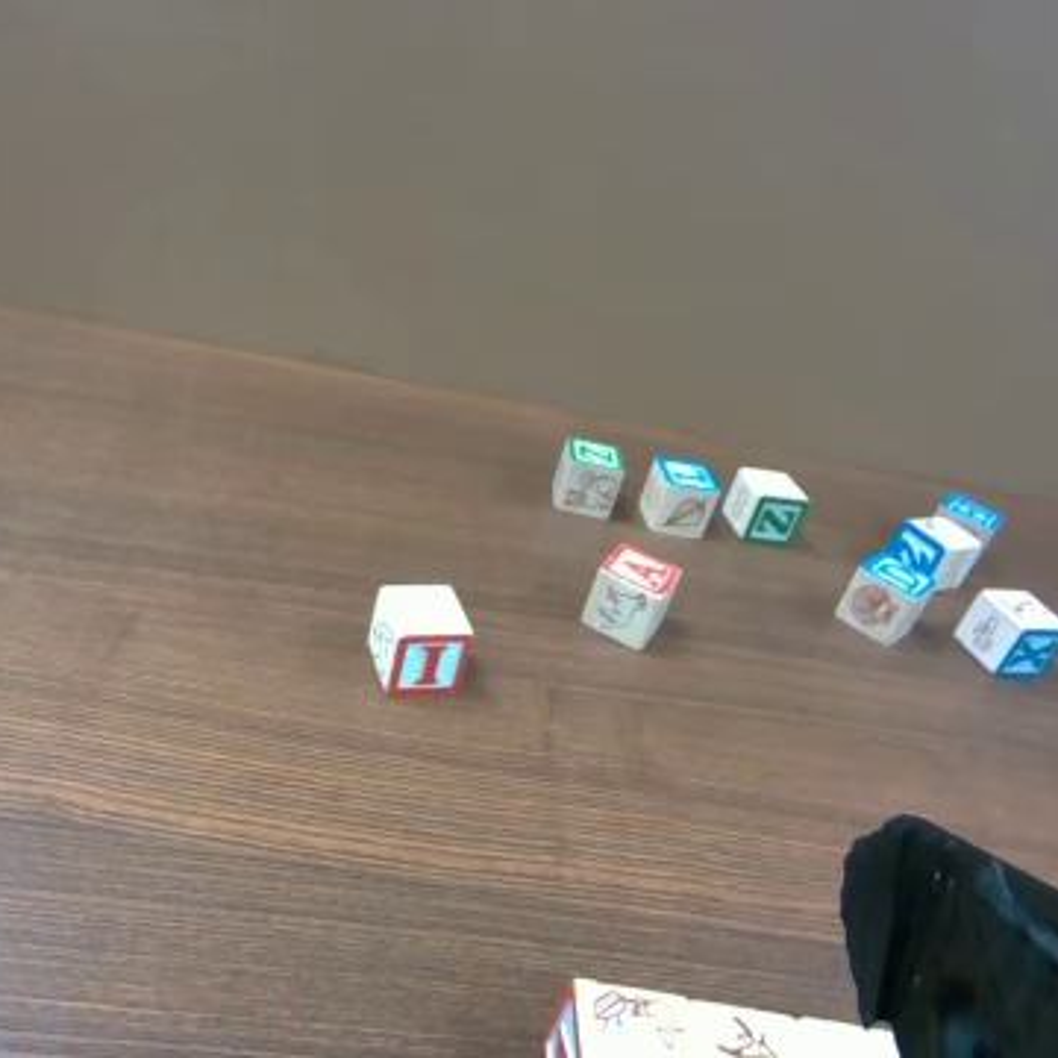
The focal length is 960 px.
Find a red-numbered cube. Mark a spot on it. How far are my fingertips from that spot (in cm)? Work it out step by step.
Where the fingertips would meet: at (403, 869), depth ≈ 9.5 cm
Red-numbered cube: at (418, 627), depth ≈ 35.1 cm
Forward = object depth - fingertip depth = 35.1 - 9.5 = 25.6 cm
Right of the fingertips ≈ 0.3 cm
Down from the fingertips ≈ 0.1 cm
Straight-line distance = sqrt(forward^2 + right^2 + down^2) = sqrt(25.6^2 + 0.3^2 + 0.1^2) = 25.6 cm
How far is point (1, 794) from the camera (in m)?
0.29
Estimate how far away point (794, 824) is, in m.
0.34
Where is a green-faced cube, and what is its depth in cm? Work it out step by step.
Pixel: (765, 509)
Edge pixels: (724, 500), (805, 512)
Size in pixels = sqrt((805 - 724)^2 + (512 - 500)^2) = 82 px
Physical size ≈ 4.3 cm
Depth = focal length * physical size / size in pixels = 960 * 4.3 / 82 = 50.3 cm
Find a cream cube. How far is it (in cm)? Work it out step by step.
Pixel: (633, 589)
Edge pixels: (613, 636), (649, 555)
Size in pixels = sqrt((649 - 613)^2 + (636 - 555)^2) = 89 px
Physical size ≈ 3.8 cm
Depth = focal length * physical size / size in pixels = 960 * 3.8 / 89 = 41.0 cm
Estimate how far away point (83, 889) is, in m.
0.27
